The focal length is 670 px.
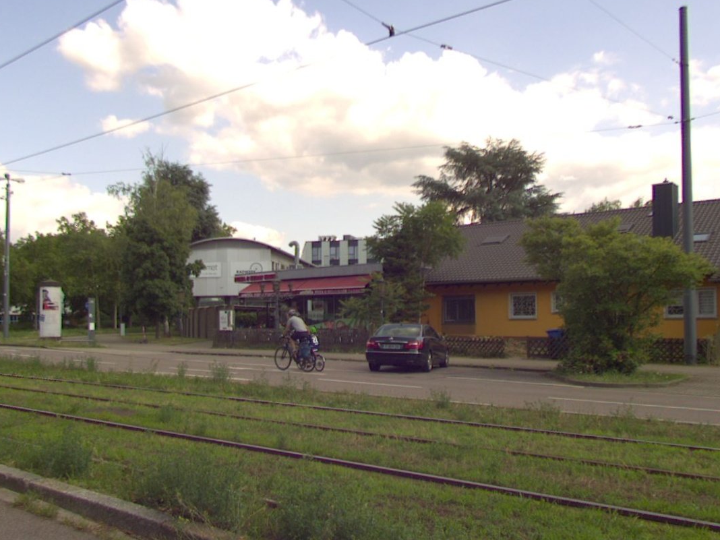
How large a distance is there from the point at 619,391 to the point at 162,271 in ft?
108

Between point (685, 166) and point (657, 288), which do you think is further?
point (685, 166)

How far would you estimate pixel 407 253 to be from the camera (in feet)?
108

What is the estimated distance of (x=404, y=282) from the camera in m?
32.8

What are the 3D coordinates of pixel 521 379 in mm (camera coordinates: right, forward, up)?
(4421, 18544, -2927)

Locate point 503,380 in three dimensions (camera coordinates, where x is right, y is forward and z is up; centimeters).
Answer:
(376, 1780, -284)

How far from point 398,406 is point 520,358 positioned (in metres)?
16.2

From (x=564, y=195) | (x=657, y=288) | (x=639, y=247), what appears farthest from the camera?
(x=564, y=195)

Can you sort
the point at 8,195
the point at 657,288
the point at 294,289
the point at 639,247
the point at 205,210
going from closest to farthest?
the point at 657,288 < the point at 639,247 < the point at 294,289 < the point at 8,195 < the point at 205,210

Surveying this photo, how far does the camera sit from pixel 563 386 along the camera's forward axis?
639 inches

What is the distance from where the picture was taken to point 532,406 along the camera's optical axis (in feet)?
38.5

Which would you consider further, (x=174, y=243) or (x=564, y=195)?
(x=564, y=195)

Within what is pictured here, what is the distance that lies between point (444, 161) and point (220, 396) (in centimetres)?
5727

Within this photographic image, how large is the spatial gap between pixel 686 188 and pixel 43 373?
19.9 metres

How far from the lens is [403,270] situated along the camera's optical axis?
32.7 metres

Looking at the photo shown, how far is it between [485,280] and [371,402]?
23.4 metres

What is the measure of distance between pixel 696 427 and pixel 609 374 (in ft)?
30.8

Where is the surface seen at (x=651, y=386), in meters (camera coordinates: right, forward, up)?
(6.68, 15.70, -2.61)

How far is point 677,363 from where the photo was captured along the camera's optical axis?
2207 centimetres

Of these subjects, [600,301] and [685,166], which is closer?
[600,301]

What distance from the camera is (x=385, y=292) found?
30.1 meters

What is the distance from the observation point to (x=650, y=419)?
1012cm

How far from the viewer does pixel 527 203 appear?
64.1 metres
